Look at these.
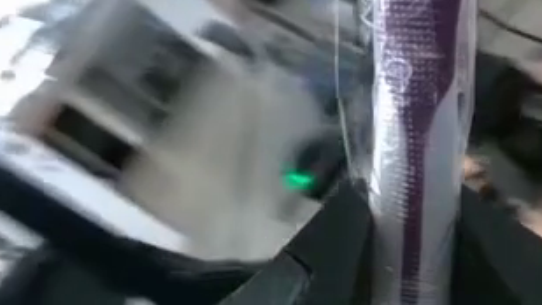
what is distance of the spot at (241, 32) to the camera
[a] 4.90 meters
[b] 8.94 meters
[a] 4.90 meters
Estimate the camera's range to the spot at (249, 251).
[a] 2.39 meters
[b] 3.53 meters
[b] 3.53 meters
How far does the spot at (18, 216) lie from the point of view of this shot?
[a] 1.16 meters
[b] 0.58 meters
[b] 0.58 meters
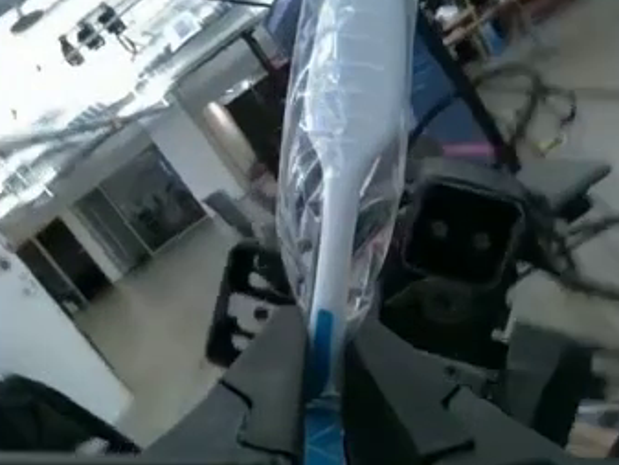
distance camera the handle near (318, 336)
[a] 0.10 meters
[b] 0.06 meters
[a] 0.10 meters
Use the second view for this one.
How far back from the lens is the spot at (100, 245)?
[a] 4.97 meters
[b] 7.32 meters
[a] 4.97 meters
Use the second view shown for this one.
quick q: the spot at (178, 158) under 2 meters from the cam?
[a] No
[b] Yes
[a] No
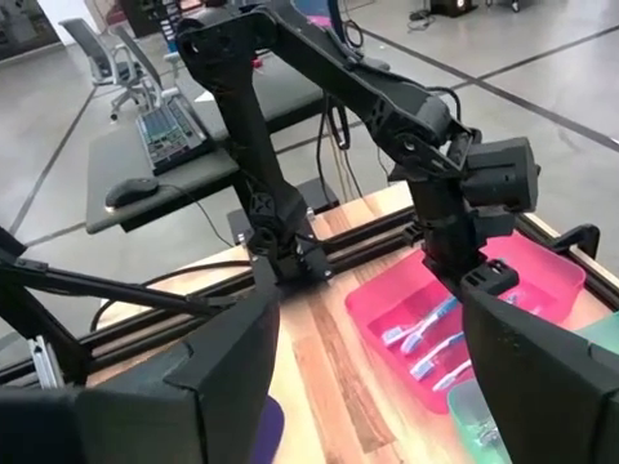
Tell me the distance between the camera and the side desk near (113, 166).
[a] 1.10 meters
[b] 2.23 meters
[a] 1.10 meters
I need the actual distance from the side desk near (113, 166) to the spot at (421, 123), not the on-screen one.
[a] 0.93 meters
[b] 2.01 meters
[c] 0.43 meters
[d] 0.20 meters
[a] 0.93 meters
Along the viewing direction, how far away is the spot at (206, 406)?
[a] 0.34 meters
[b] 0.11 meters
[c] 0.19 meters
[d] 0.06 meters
[d] 0.06 meters
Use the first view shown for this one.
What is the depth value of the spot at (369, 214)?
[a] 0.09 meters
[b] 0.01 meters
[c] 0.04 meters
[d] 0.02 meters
[a] 0.09 meters
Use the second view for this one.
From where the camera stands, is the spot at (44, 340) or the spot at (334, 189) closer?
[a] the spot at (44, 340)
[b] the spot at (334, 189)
[b] the spot at (334, 189)
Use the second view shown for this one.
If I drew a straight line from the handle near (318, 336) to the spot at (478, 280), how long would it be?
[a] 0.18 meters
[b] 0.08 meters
[a] 0.18 meters
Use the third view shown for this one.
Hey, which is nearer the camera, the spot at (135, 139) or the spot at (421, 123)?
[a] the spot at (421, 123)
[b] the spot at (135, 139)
[a] the spot at (421, 123)
